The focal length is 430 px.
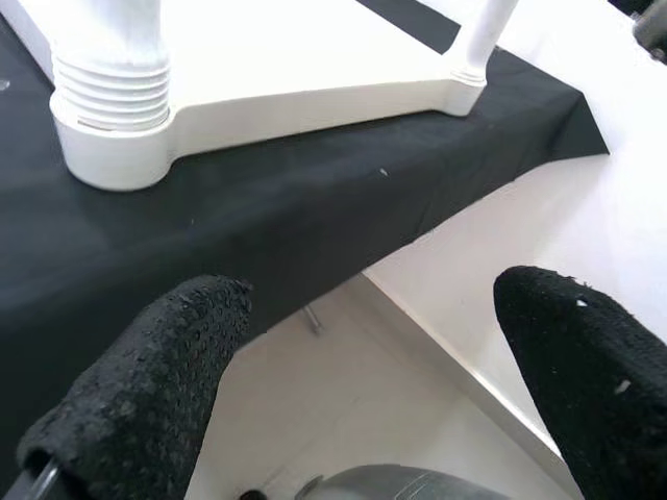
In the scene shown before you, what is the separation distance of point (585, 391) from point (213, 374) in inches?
2.57

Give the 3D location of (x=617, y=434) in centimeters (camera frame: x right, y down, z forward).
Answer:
(4.2, 2.7, 6.3)

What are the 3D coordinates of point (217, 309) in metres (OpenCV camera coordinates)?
(-0.024, 0.011, 0.085)

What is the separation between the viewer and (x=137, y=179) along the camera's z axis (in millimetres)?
207

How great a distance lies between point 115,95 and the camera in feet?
0.60

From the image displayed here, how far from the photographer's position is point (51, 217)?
185mm

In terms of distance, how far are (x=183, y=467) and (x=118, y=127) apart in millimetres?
171

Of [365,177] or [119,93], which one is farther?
[365,177]

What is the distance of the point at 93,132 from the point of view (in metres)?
0.19

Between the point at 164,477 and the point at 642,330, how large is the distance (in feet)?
0.26

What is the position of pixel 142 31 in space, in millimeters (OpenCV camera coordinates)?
(-81, -93, 175)

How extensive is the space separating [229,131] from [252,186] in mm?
41

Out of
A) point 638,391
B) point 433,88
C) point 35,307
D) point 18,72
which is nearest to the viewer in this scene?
point 638,391

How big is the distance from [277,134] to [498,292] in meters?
0.22

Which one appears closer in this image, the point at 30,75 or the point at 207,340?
the point at 207,340

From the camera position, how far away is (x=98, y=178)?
0.656 ft

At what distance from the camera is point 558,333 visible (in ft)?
0.26

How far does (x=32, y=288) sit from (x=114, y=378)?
13.6cm

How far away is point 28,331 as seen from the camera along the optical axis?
0.16 meters

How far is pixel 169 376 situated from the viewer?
64mm

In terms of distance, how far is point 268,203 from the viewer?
0.780 ft

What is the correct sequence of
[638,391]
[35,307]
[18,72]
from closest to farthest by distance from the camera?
[638,391] < [35,307] < [18,72]
